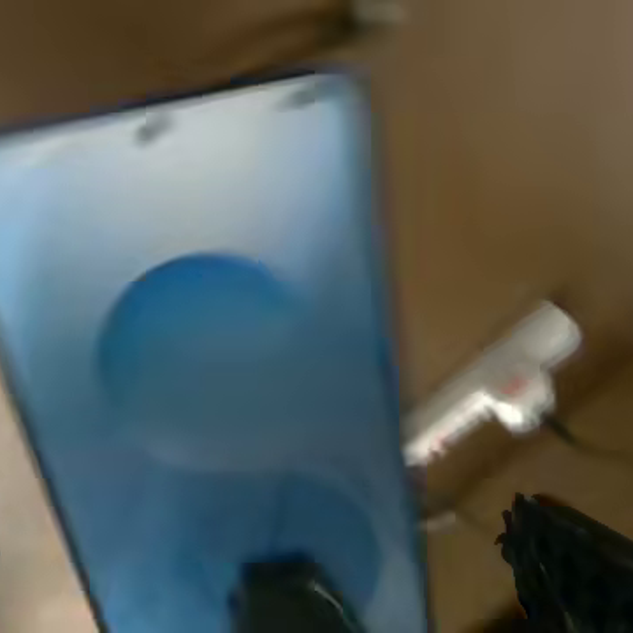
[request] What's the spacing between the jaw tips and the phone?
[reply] ~54 mm
